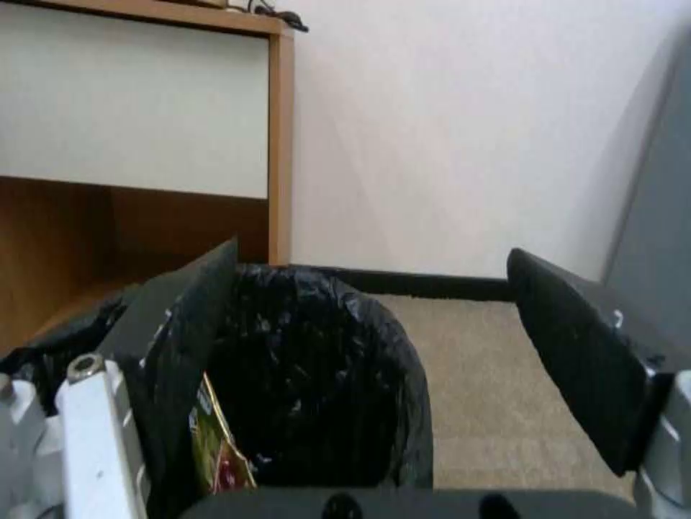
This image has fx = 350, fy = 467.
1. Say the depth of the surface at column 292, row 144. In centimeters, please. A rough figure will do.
roughly 76 cm
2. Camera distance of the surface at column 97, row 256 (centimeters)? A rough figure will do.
roughly 67 cm
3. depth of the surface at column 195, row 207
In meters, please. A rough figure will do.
roughly 0.73 m
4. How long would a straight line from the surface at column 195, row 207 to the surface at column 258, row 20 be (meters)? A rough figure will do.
roughly 0.43 m
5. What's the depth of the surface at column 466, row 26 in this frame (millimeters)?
roughly 715 mm
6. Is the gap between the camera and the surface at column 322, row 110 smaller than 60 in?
yes
